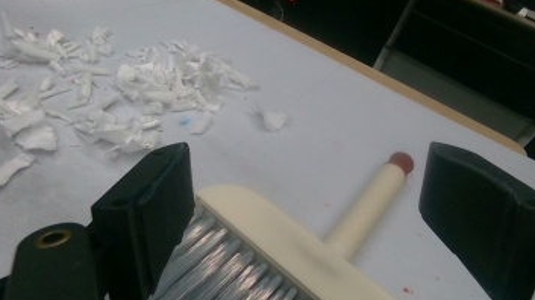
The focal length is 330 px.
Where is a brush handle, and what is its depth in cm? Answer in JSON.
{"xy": [344, 240], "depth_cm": 21.8}
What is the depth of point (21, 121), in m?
0.214
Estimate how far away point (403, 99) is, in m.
0.436
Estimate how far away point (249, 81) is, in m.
0.346
